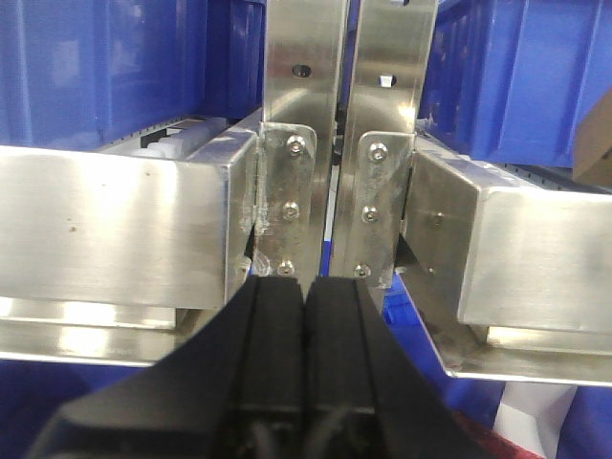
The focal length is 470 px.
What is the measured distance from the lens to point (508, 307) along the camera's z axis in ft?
0.738

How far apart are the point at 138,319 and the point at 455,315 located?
16.1 cm

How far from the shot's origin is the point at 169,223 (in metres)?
0.205

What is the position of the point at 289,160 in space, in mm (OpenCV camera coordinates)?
(-4, -34, 330)

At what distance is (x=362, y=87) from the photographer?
1.040 feet

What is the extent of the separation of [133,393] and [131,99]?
0.352m

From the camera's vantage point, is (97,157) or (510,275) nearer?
(97,157)

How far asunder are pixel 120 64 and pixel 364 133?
18.8cm

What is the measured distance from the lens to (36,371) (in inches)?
32.53

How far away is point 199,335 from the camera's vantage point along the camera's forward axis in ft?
0.289

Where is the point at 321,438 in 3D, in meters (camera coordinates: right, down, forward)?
(0.004, 0.034, 0.071)

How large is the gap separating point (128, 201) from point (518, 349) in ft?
0.705

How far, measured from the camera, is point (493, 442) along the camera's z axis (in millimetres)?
817

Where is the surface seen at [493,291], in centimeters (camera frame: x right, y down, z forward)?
(9.4, 3.9, 22.4)

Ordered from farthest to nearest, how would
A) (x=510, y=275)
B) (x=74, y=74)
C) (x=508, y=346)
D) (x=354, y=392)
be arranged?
(x=74, y=74), (x=508, y=346), (x=510, y=275), (x=354, y=392)

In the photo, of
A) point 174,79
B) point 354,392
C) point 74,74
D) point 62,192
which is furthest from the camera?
point 174,79

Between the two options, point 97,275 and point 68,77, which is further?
point 68,77

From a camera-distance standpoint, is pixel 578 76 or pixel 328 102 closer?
pixel 328 102

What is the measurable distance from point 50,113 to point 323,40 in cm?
16.6

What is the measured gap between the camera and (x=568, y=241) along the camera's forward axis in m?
0.215

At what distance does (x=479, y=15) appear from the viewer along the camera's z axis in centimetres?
45.6

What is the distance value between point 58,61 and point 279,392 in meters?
0.253

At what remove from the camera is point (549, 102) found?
1.502 feet
